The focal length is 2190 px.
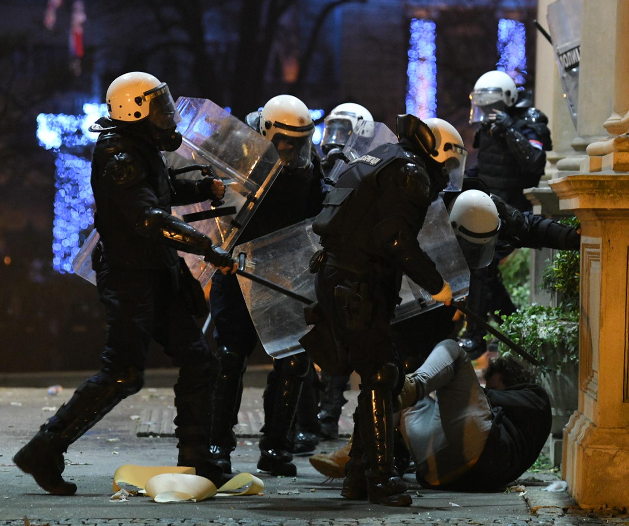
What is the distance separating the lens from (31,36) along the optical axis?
25359 mm

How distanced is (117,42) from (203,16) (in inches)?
43.2

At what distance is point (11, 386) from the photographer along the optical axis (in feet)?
70.9

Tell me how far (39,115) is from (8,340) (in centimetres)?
263

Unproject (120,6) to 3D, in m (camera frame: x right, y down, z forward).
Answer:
(-2.26, -3.00, 25.66)

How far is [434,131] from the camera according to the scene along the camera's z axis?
11.0 m

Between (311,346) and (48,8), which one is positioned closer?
(311,346)

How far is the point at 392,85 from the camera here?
25.6 metres

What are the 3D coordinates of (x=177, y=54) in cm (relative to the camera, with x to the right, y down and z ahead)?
(-162, -246, 2581)

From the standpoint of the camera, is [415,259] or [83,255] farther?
[83,255]

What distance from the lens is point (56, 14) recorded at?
25.4 meters

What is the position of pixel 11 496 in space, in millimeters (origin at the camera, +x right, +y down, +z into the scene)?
(-1403, 1080, 10156)

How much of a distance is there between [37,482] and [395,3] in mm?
16010

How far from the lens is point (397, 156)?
9.96 m

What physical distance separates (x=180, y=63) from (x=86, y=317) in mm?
3180

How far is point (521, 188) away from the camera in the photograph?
16.5 m

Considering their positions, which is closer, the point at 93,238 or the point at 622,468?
the point at 622,468

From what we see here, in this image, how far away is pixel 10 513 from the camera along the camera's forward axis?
9.25 metres

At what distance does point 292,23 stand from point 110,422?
10.5 m

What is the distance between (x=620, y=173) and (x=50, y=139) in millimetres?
15975

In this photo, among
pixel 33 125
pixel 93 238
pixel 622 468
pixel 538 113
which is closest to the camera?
pixel 622 468

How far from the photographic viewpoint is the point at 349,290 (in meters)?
10.0

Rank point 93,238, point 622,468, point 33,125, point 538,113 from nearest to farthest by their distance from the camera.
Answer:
1. point 622,468
2. point 93,238
3. point 538,113
4. point 33,125
